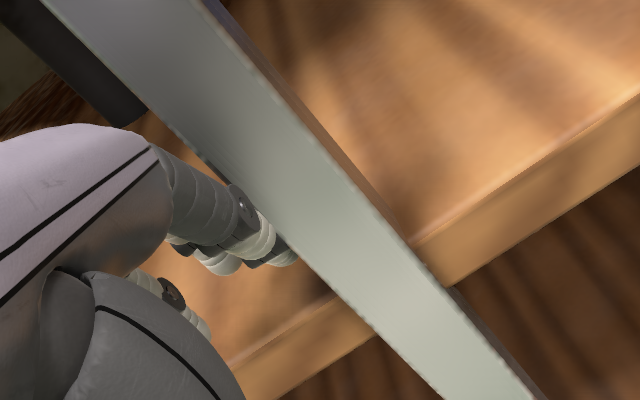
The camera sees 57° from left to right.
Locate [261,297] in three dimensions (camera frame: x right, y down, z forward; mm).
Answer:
(-23, 38, 232)

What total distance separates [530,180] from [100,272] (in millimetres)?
152

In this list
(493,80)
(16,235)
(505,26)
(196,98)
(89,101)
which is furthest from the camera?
(89,101)

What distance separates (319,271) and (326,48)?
212 millimetres

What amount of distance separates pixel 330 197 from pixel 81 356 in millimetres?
115

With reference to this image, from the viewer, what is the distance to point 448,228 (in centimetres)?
20.0

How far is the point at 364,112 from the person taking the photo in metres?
0.283

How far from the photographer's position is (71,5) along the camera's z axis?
5.52 inches

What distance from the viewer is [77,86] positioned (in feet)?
1.738

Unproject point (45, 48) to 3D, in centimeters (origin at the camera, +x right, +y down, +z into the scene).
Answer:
(-23.3, -12.9, 50.2)

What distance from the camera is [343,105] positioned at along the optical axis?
0.302 m

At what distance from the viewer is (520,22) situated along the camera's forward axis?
0.826ft

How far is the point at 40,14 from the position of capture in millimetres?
483

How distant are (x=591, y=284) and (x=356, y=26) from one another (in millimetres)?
408

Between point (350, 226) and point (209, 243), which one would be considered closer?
point (209, 243)

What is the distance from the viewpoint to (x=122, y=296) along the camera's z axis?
0.254 feet

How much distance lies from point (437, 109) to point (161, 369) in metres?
0.194

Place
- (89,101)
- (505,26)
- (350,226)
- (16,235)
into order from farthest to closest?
(89,101) → (505,26) → (350,226) → (16,235)

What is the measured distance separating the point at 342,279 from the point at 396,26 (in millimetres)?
182

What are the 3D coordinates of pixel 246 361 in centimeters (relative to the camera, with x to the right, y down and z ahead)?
(-2.7, 5.9, 21.7)

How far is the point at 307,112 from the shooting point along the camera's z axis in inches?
7.31

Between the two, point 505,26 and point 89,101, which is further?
point 89,101

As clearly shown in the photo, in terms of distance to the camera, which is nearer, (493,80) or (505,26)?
(493,80)
